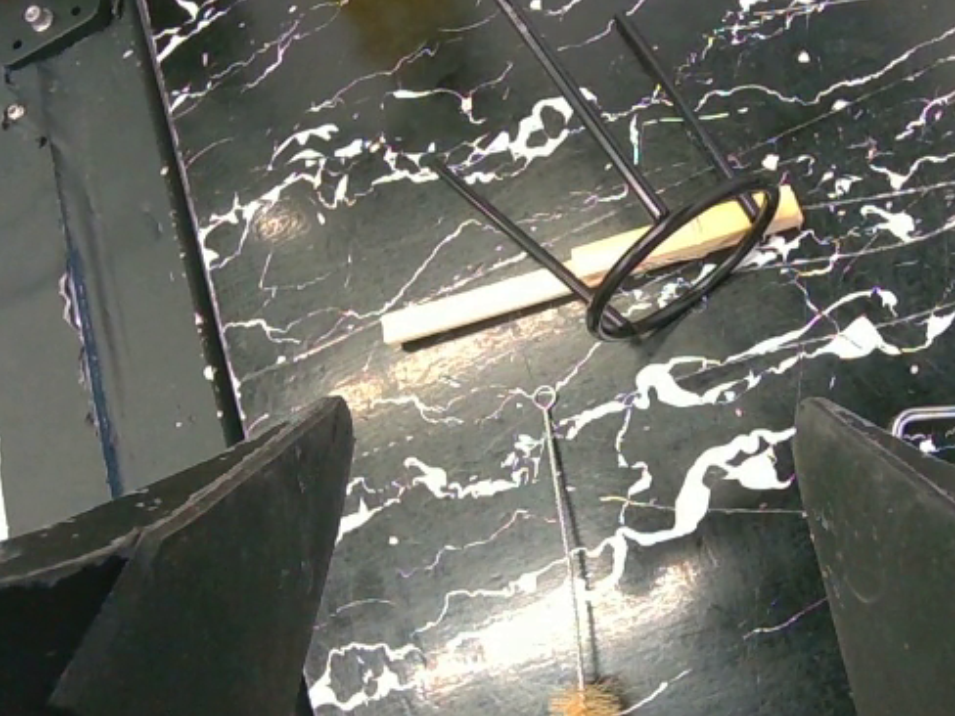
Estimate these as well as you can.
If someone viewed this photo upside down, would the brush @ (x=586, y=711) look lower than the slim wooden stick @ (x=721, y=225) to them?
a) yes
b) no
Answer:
b
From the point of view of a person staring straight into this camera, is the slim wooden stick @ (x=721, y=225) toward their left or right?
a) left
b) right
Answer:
a
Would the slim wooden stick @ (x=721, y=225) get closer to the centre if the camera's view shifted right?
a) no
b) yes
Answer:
b
